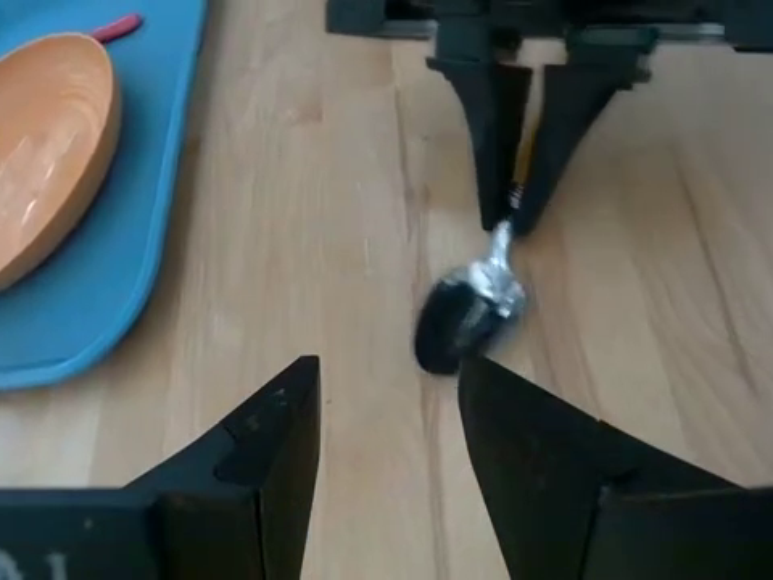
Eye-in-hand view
1. how much do we shift the wrist sideways to center the fingers on the tray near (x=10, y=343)
I need it in centimeters. Number only. Use signs: + is right.
-23.6
2. How far in the gripper's pointing direction does the tray lie beyond the fingertips, in centimeters? Number only.
22.1
